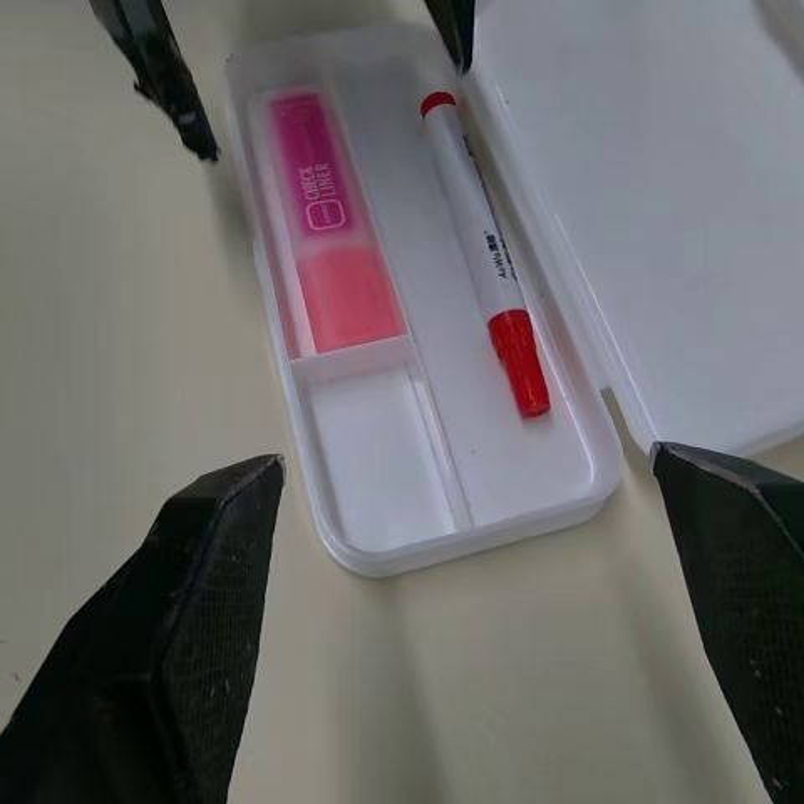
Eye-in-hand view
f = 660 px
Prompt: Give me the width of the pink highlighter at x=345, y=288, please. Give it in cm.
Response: 2.6

